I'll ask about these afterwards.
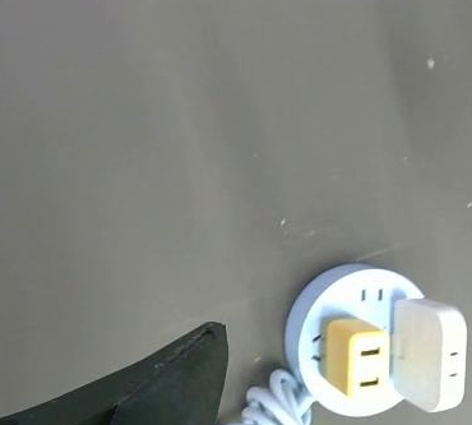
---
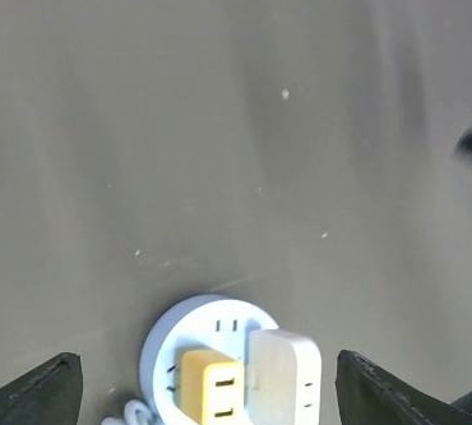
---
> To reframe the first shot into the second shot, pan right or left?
right
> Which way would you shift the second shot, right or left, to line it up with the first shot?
right
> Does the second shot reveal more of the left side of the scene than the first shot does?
no
